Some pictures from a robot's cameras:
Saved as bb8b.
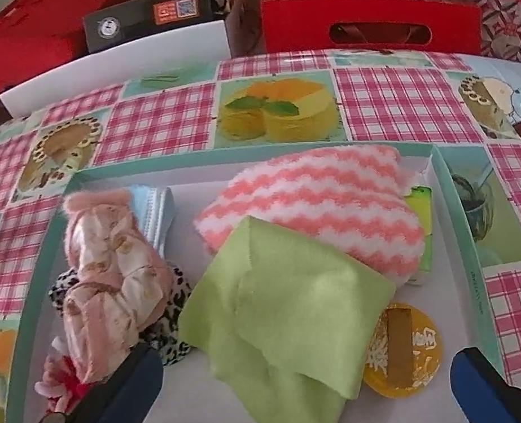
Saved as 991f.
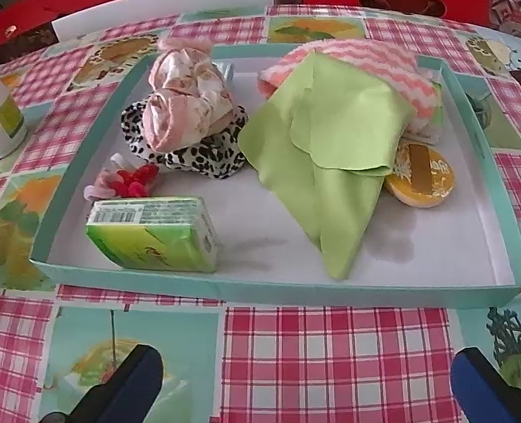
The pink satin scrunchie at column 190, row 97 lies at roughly 7.8 inches from the camera.
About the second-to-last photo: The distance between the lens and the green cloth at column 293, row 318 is 6.0 inches.
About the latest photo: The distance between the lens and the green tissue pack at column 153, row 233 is 6.3 inches.
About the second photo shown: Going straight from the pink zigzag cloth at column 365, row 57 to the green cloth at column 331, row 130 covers 2.7 inches.
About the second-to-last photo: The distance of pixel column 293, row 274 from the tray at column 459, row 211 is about 4.7 inches.
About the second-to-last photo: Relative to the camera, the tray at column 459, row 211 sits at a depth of 7.4 inches.
